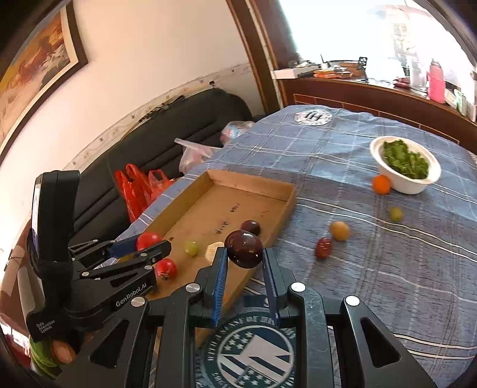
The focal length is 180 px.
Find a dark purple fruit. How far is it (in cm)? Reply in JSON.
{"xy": [244, 247], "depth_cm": 12.0}
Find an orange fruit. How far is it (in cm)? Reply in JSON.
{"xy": [381, 184], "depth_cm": 23.4}
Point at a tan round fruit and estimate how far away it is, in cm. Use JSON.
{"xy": [340, 231], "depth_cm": 21.5}
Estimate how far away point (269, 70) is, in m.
1.140
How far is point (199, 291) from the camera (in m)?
0.073
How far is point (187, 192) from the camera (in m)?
0.359
